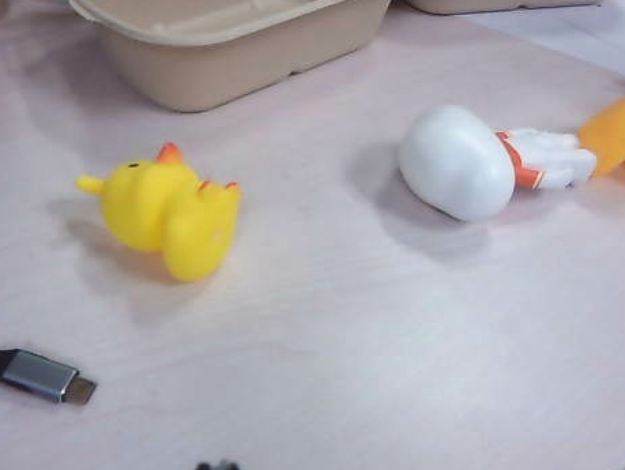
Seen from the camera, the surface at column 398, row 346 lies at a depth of nine inches.
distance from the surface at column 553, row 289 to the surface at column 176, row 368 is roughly six inches
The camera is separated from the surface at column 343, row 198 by eleven inches.
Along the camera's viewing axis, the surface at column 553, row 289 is ten inches out.
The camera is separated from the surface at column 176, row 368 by eight inches.
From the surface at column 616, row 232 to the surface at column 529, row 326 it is three inches.
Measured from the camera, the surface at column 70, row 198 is ten inches away.
